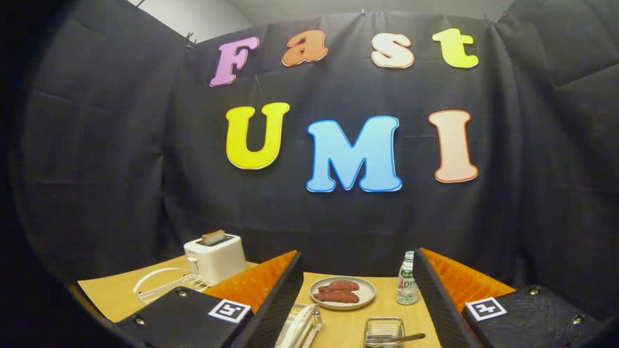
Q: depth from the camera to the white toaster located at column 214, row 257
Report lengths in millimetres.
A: 640
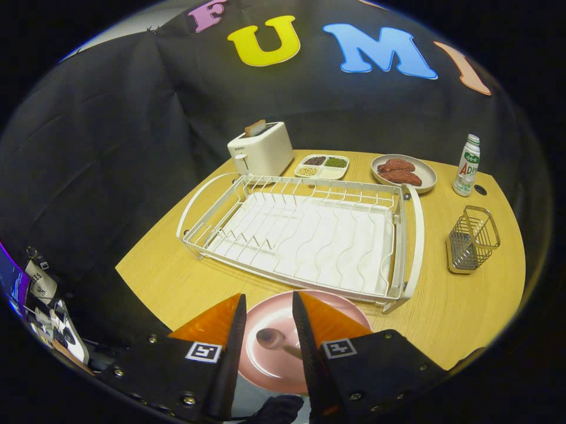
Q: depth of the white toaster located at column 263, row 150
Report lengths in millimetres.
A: 500
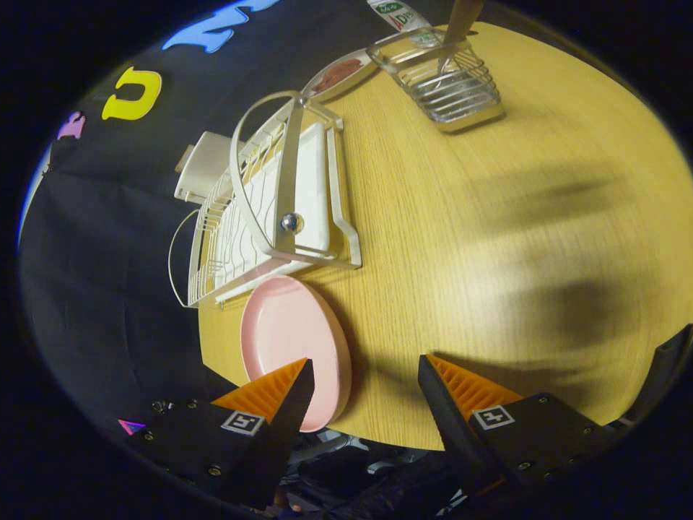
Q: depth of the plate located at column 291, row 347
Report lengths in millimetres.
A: 234
